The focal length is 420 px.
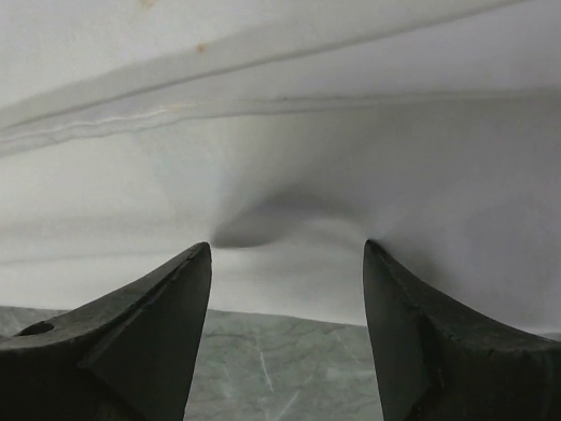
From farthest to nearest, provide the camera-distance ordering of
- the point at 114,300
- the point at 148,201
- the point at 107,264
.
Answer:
1. the point at 107,264
2. the point at 148,201
3. the point at 114,300

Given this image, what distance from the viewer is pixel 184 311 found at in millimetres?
119

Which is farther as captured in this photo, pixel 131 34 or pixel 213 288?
pixel 213 288

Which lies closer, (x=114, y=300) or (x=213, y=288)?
(x=114, y=300)

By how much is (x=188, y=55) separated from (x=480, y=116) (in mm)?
86

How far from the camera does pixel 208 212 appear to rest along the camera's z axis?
0.161 metres

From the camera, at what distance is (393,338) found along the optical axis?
9.8 cm

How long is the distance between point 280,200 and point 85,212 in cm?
8.8

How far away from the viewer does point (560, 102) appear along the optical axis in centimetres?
10.5

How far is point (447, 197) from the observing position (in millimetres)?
129

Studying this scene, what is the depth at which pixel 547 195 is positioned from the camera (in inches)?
4.67

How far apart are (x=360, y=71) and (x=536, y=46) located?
44mm

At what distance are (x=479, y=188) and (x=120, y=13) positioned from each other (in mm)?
120

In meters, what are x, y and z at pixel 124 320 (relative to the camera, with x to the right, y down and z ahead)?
(-0.031, 0.022, 0.085)

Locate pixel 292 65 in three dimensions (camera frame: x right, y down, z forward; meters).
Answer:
(0.003, -0.042, 0.120)

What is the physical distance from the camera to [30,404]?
0.057m

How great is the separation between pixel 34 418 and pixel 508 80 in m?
0.120

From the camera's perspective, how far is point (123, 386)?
8.0 cm

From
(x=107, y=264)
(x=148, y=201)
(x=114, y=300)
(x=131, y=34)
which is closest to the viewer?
(x=114, y=300)

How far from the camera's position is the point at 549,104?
4.15 inches

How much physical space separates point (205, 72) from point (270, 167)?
1.42 inches

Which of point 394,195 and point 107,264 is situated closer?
point 394,195

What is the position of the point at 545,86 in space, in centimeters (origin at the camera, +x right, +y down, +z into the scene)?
(6.8, -3.2, 10.4)
